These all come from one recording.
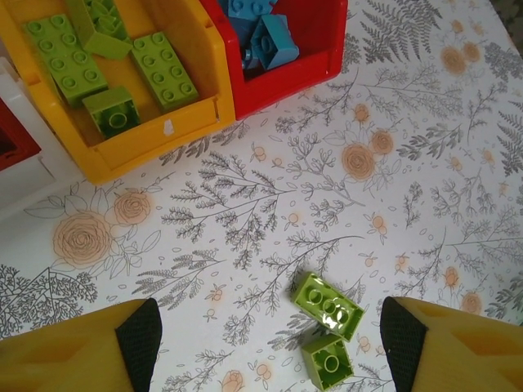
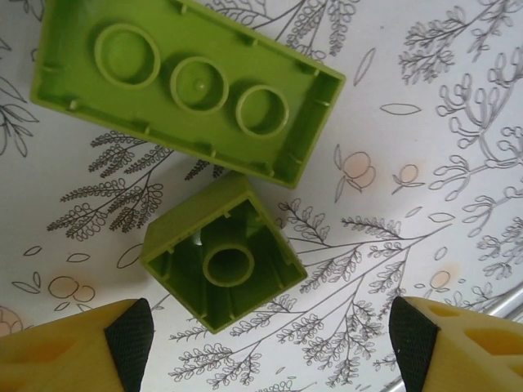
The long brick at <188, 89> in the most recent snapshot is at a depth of 8 cm.
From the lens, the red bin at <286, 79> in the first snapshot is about 27 cm away.
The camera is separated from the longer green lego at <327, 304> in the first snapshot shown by 28 cm.
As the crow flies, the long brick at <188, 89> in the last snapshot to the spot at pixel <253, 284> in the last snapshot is 5 cm.
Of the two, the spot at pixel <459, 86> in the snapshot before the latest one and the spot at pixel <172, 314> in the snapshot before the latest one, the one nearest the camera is the spot at pixel <172, 314> in the snapshot before the latest one.
